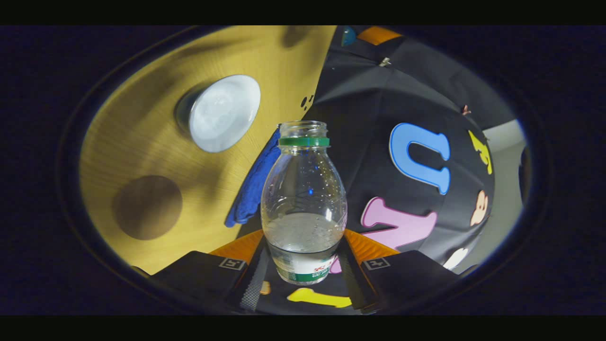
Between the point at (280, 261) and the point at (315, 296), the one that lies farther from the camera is the point at (315, 296).
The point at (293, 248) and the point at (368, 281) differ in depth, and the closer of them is the point at (368, 281).
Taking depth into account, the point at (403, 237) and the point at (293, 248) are 52 cm apart.
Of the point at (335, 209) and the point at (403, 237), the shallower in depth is the point at (335, 209).
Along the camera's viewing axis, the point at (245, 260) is 9 cm out.
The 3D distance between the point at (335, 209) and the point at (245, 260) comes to 7 cm.
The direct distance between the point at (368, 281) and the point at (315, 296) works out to 52 cm.
